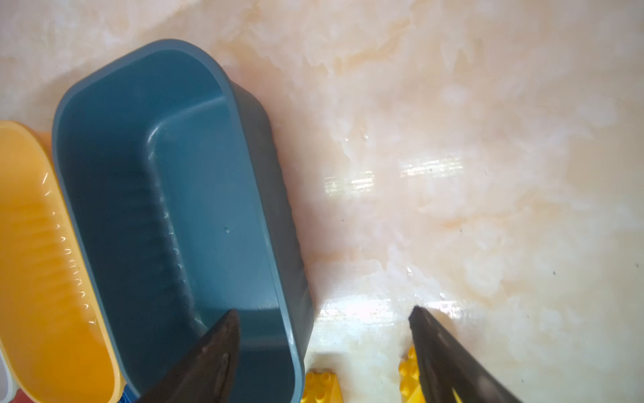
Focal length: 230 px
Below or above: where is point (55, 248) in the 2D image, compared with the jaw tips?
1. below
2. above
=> 2. above
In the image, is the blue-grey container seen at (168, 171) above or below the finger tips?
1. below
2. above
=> 2. above
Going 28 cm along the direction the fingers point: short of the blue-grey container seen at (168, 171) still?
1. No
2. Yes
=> 1. No
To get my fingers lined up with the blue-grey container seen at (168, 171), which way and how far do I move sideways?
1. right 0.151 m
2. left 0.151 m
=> 2. left 0.151 m
